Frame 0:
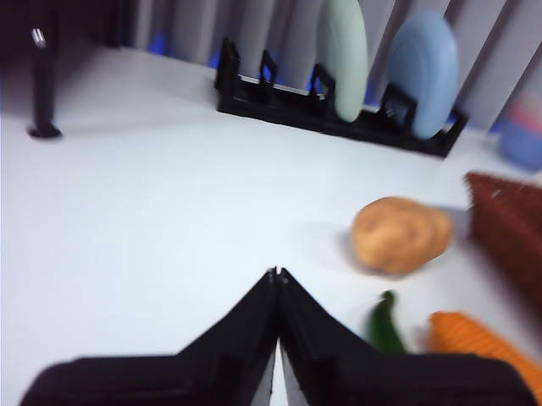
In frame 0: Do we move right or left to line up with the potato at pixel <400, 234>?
Right
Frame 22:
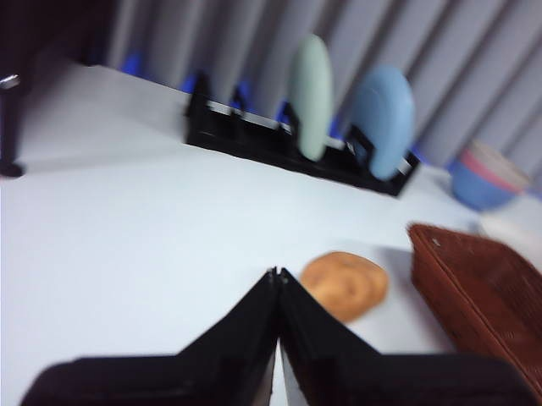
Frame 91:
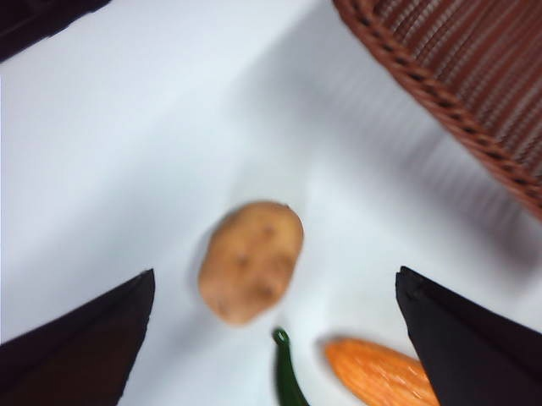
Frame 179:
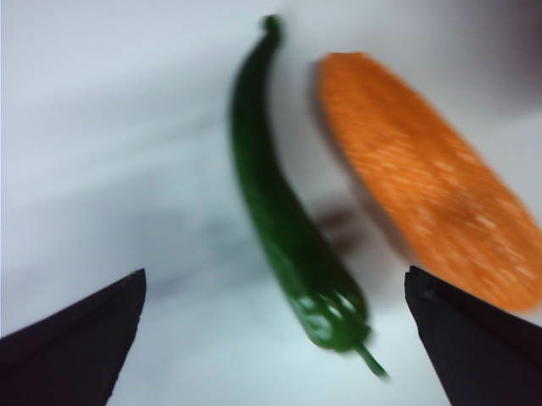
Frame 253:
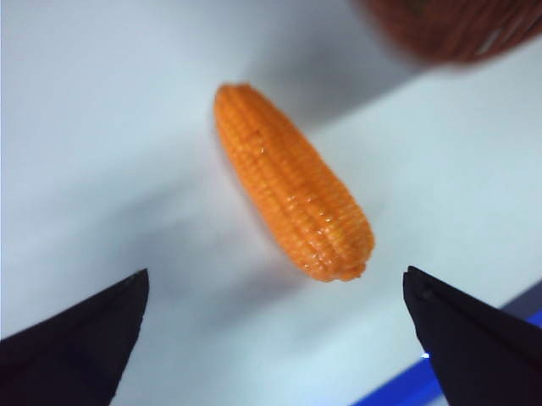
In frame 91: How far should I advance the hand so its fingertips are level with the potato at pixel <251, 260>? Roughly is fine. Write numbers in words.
Eleven centimetres
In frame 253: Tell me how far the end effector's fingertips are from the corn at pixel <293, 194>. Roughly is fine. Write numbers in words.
Seven centimetres
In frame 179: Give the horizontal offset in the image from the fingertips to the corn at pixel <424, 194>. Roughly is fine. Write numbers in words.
Right: six centimetres
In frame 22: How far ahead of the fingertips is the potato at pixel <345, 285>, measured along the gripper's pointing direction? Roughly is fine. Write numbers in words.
Seventeen centimetres
